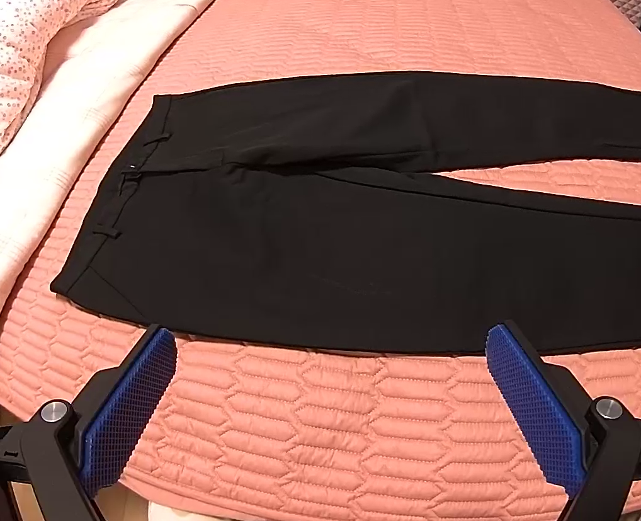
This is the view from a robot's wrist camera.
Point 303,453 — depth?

approx. 0.311 metres

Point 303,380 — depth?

approx. 0.346 metres

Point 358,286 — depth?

approx. 0.382 metres

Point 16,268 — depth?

approx. 0.449 metres

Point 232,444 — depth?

approx. 0.322 metres

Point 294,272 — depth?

approx. 0.402 metres

